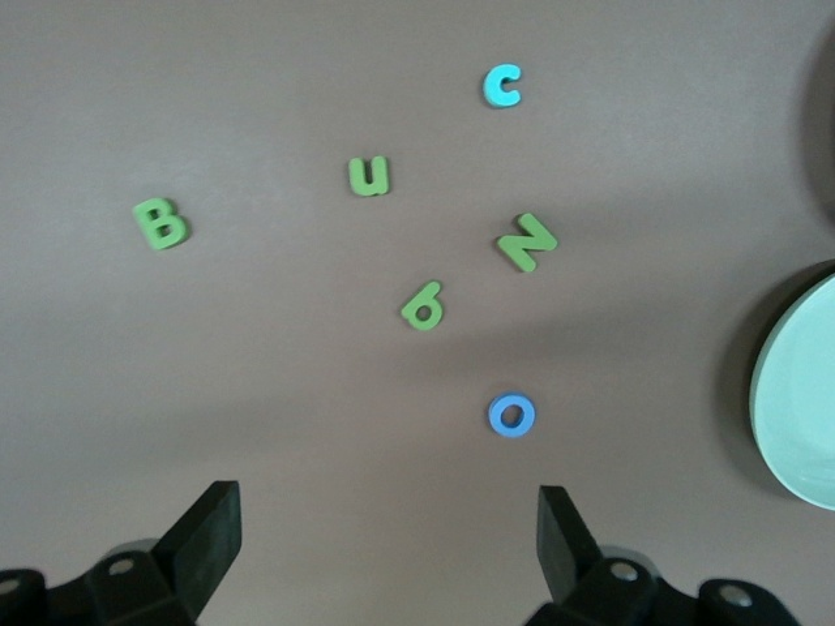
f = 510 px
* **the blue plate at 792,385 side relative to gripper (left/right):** Right.
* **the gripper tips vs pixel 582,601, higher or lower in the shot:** Higher.
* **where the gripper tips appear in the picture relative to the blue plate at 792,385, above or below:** Below.
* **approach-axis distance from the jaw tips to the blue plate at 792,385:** 21 centimeters.
